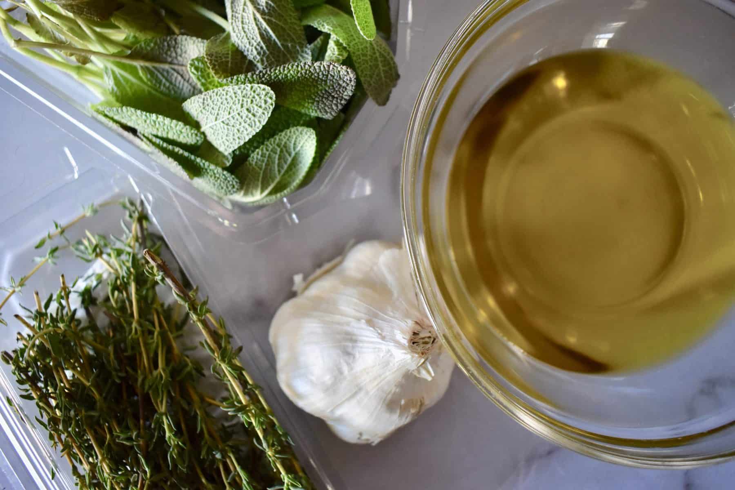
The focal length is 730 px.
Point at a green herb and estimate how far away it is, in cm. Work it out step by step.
Pixel: (306, 86)
Opposite edges: (227, 79), (353, 90)
Apparent span = sqrt((353 - 227)^2 + (90 - 79)^2) = 126 px
Physical span ≈ 3.6 cm
Distance = focal length * physical span / apparent span = 730 * 3.6 / 126 = 20.9 cm
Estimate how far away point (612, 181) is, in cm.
23.0
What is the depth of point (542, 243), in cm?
23.0
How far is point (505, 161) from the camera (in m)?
0.231
